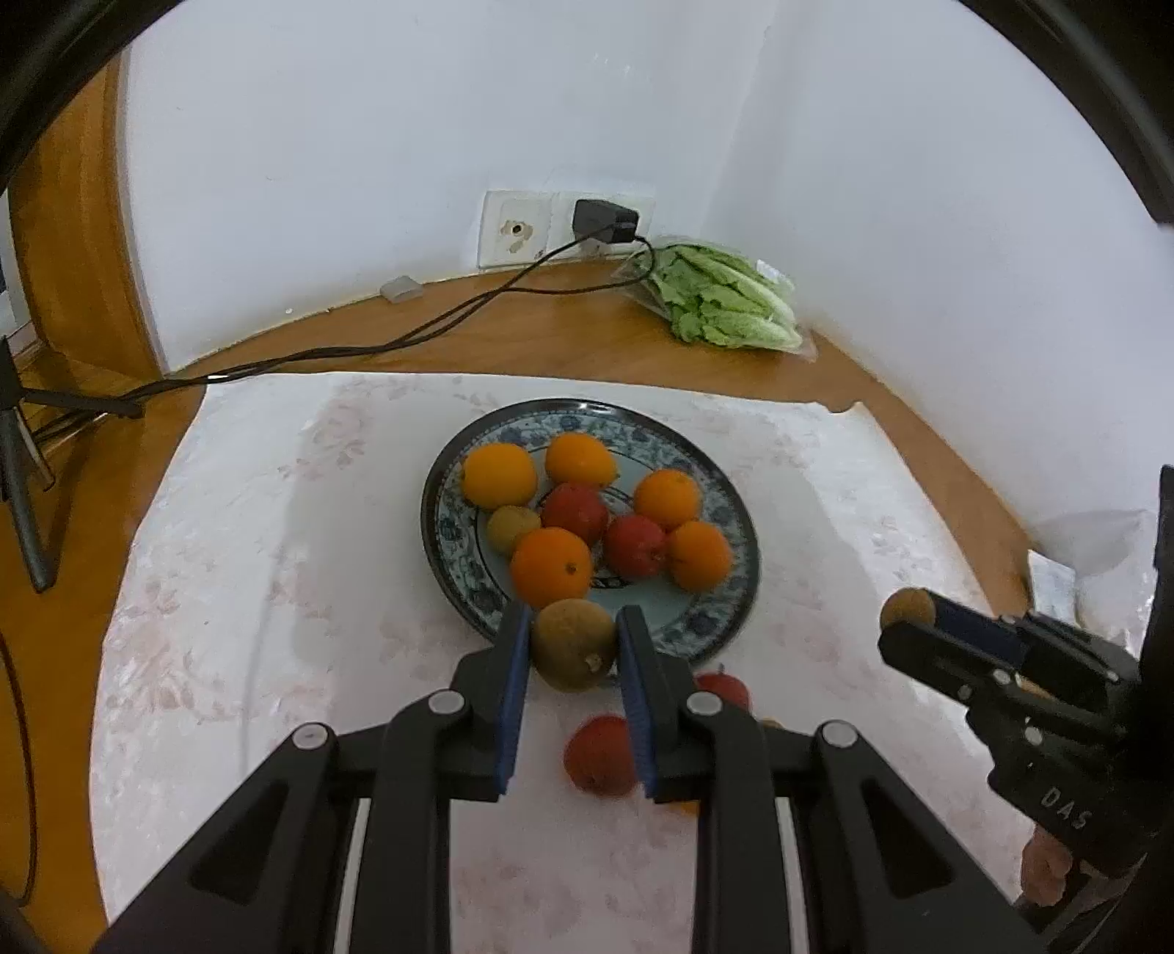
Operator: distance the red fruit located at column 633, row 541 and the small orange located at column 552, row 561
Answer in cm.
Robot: 4.1
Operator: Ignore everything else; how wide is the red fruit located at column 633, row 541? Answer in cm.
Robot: 2.9
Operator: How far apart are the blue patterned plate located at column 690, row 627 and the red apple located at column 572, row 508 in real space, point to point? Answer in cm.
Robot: 7.9
